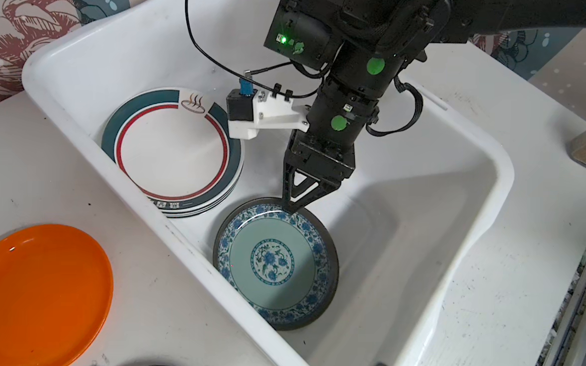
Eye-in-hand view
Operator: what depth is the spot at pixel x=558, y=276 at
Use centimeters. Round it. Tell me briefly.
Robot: Somewhere near 53 cm.
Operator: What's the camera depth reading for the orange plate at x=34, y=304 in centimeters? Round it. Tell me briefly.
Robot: Estimated at 32 cm.
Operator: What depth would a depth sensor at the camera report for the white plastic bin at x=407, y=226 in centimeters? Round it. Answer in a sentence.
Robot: It's roughly 49 cm from the lens.
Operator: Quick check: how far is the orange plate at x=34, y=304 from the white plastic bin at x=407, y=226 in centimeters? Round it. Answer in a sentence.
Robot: I'd say 46 cm.
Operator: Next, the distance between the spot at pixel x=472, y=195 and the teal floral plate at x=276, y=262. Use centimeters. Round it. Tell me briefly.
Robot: Estimated: 22 cm.
